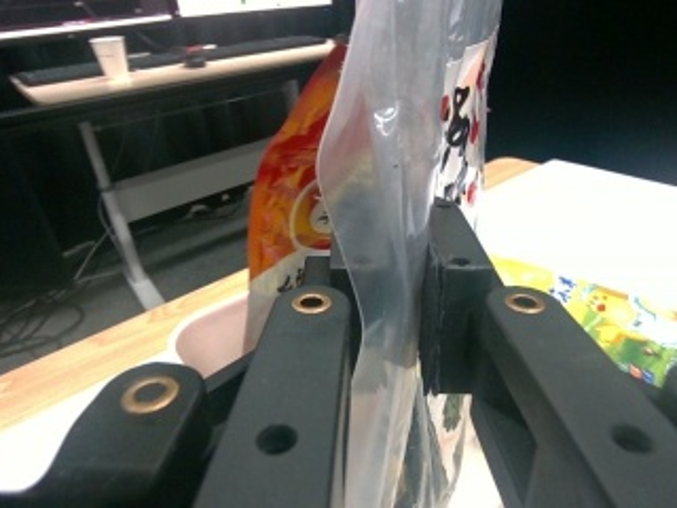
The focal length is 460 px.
Measured from the camera, the spot at x=51, y=208 is 1.604 meters away.
The Euclidean distance from the spot at x=273, y=398 to the spot at x=195, y=130 measures 2.048 meters.
The estimated depth of the spot at x=193, y=227 from the camera is 2.082 meters.
